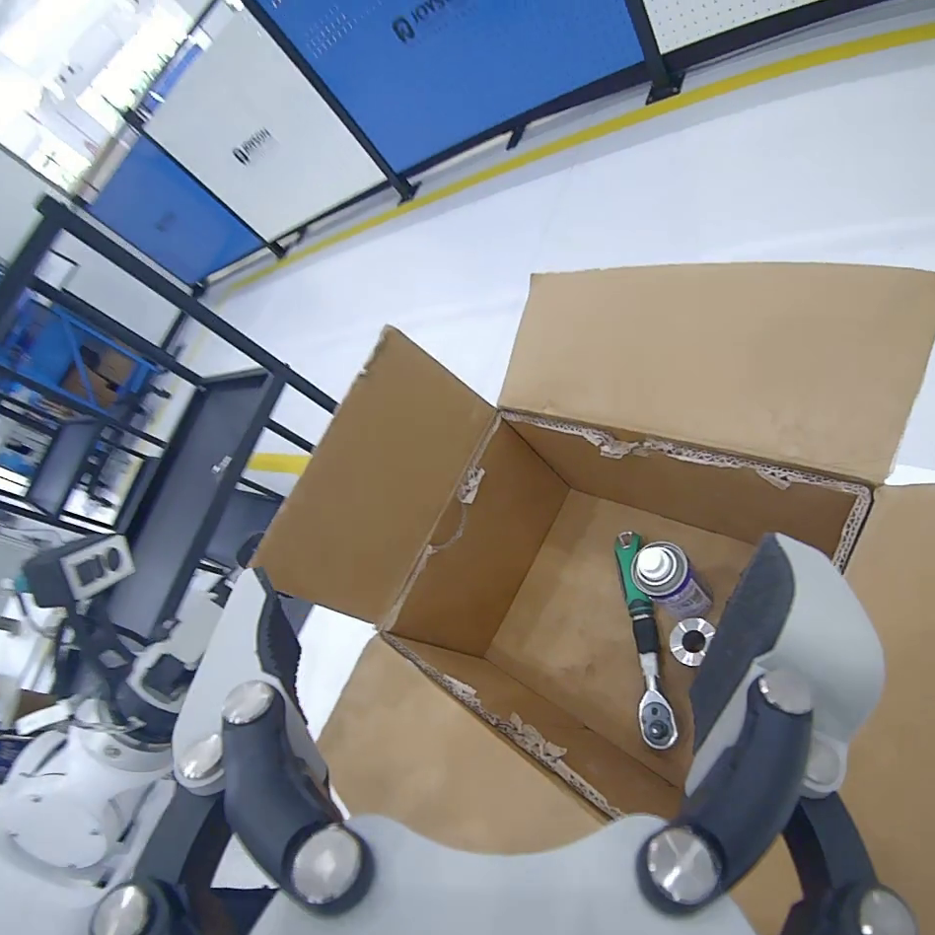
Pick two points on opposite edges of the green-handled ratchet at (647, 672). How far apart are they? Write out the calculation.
Actual size ≈ 19.6 cm
Opposite edges: (622, 533), (662, 749)
Apparent size = √((662 - 622)² + (749 - 533)²) = 220 px
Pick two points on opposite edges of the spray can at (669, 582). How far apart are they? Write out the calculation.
Actual size ≈ 3.8 cm
Opposite edges: (648, 596), (691, 569)
Apparent size = √((691 - 648)² + (596 - 569)²) = 51 px
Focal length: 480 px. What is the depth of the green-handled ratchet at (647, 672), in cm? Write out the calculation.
Depth = focal length · actual size / apparent size = 480 · 19.6 / 220 = 42.8 cm
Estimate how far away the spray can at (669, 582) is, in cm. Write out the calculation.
Depth = focal length · actual size / apparent size = 480 · 3.8 / 51 = 35.8 cm
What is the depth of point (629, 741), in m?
0.415
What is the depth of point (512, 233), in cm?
192.1
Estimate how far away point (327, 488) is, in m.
0.396
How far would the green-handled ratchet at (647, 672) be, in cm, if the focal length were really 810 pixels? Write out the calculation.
Depth = focal length · actual size / apparent size = 810 · 19.6 / 220 = 72.2 cm
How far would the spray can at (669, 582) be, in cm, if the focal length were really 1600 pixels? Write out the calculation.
Depth = focal length · actual size / apparent size = 1600 · 3.8 / 51 = 119.2 cm
